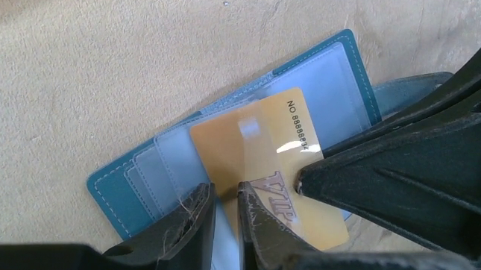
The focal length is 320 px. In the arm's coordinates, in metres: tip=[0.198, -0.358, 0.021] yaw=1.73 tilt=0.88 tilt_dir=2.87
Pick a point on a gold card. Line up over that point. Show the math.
Gold card: pixel (256, 142)
Where the gripper would land: (221, 187)
Error right in the picture ≈ 0.015 m
Error up in the picture ≈ 0.022 m
Picture right, in the arm's axes = (cos(yaw), sin(yaw)) = (cos(1.73), sin(1.73)) = (-0.159, 0.987)
Picture up, in the arm's axes = (-sin(yaw), cos(yaw)) = (-0.987, -0.159)
Move = error right * picture right + error up * picture up = 0.015 * (-0.159, 0.987) + 0.022 * (-0.987, -0.159) = (-0.024, 0.011) m
Target = tip + move = (0.198, -0.358) + (-0.024, 0.011) = (0.174, -0.347) m
Length of the move = sqrt((-0.024)^2 + 0.011^2) = 0.026 m
Lined up before the move (within 0.02 m)? 0.026 >= 0.02, so no
